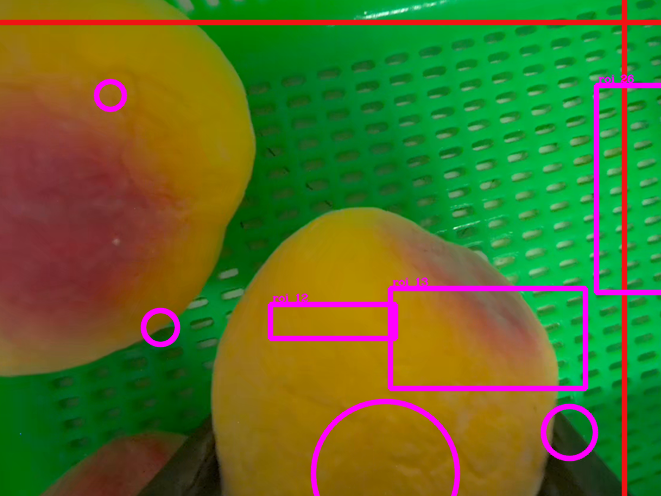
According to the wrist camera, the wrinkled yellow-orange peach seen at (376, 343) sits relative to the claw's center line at 1.5 in up.
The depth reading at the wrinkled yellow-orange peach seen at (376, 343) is 2.6 in.
